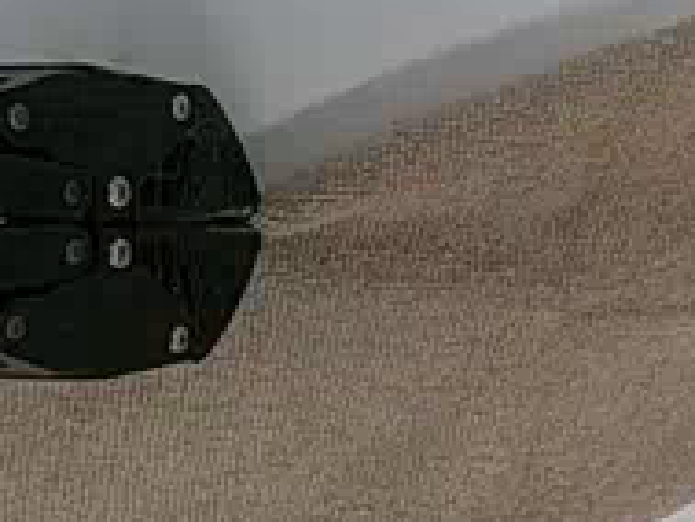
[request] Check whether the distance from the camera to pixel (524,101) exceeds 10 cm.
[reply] yes
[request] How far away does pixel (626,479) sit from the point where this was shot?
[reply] 27.4 cm
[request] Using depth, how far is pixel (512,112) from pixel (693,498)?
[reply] 16.4 cm
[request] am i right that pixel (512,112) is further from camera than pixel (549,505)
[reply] no
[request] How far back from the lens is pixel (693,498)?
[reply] 28.3 cm
